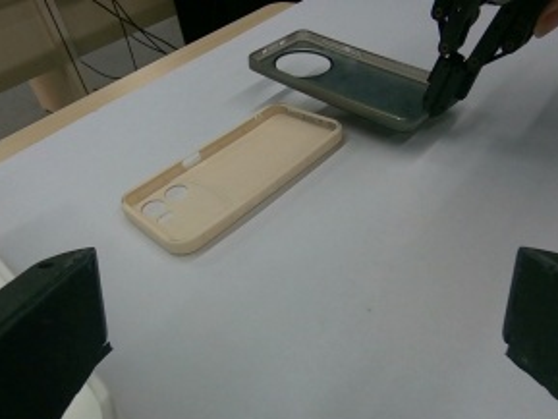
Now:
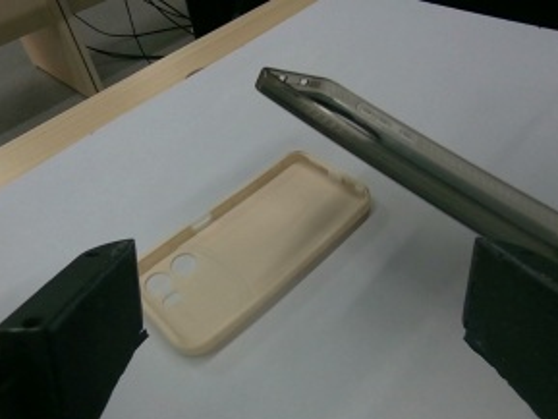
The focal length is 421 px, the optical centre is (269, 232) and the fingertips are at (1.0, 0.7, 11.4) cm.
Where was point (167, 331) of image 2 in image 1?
[160, 234]
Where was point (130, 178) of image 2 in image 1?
[127, 137]
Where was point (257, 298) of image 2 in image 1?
[241, 206]
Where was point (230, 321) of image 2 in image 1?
[217, 223]
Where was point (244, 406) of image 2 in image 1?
[229, 286]
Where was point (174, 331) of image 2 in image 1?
[167, 236]
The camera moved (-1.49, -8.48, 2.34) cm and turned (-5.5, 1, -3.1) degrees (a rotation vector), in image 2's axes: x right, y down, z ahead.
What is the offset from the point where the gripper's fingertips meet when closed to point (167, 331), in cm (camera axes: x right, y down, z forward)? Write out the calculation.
Match in image 1: (160, 234)
Lens distortion: small
With the camera's turn undone = (160, 234) rotated by (5.5, -1, 3.1) degrees = (153, 187)
Disparity in y = 187 - 331 = -144 px
Pixels from centre = 187 - 232 = -45 px
Depth = (focal length · move down - pixels from centre · move ahead) / disparity = (421 · (-8.48) - (-45) · 2.34) / (-144) = (-3570.08 - (-105.3)) / (-144) = -3464.78 / (-144) = 24.1 cm
Right of the camera = (x - centre x) · depth / focal length = (167 - 269) · 24.1 / 421 = -5.8 cm
Down from the camera = (y - centre y) · depth / focal length = (331 - 232) · 24.1 / 421 = 5.7 cm
From the fingertips = (right, down, depth) - fingertips = (-5.8, 5.7, 24.1) - (1.0, 0.7, 11.4) = (-6.8, 5.0, 12.7) cm
If I closed now, would that point be between the fingertips? no
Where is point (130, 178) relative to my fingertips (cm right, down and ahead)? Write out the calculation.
Match in image 1: (127, 137)
Lens distortion: small
With the camera's turn undone = (127, 137) rotated by (5.5, -1, 3.1) degrees = (121, 85)
Disparity in y = 85 - 178 = -93 px
Pixels from centre = 85 - 232 = -147 px
Depth = (focal length · move down - pixels from centre · move ahead) / disparity = (421 · (-8.48) - (-147) · 2.34) / (-93) = (-3570.08 - (-343.98)) / (-93) = -3226.1 / (-93) = 34.7 cm
Right of the camera ≈ -11.6 cm
Down from the camera ≈ -4.5 cm
From the fingertips = (right, down, depth) - fingertips = (-11.6, -4.5, 34.7) - (1.0, 0.7, 11.4) = (-12.6, -5.2, 23.3) cm
If I closed now, would that point be between the fingertips? no
